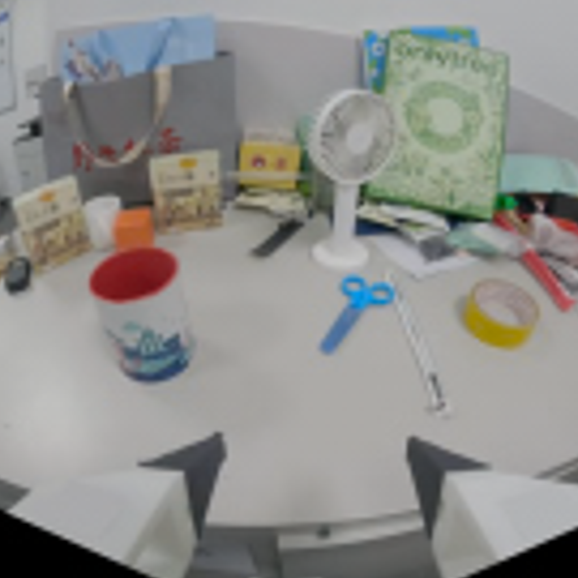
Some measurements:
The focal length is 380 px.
Q1. distance from the grey tote bag located at (134, 117) to the white table located at (289, 413)?
A1. 16.8 in

Q2. the depth at the white table located at (289, 413)?
A2. 11.5 in

Q3. Can you tell if the small white fan located at (344, 169) is closer to the camera than the white pen-like stick located at (421, 361)? True or false?
A3. false

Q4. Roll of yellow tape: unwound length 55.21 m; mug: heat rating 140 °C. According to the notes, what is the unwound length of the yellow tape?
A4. The unwound length of the yellow tape is 55.21 m.

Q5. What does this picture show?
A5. A cluttered light-coloured desk holds a mug, a small fan, scissors, a roll of tape, boxes and a gray bag, with two gripper fingers at the bottom edge.

Q6. Estimate, in the real 3D scene, the distance from the mug located at (147, 310) to the small white fan located at (344, 169).
A6. 10.0 in

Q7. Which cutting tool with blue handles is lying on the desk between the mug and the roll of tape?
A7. Scissors

